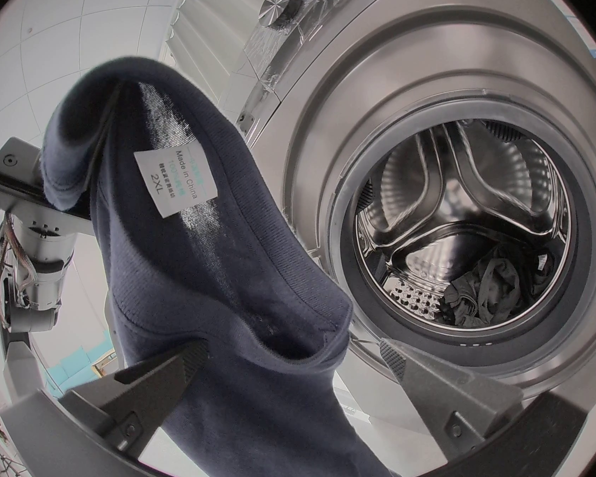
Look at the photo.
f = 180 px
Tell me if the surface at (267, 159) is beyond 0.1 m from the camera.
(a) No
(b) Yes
b

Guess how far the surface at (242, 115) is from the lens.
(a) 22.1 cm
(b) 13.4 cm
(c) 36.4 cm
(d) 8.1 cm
a

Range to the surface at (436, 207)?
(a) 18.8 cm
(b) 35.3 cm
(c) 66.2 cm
b

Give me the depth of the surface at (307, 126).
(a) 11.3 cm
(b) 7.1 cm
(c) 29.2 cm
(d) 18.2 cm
d

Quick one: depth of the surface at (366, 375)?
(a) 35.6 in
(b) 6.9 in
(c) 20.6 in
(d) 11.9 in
d

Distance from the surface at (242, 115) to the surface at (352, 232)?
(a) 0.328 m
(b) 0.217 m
b

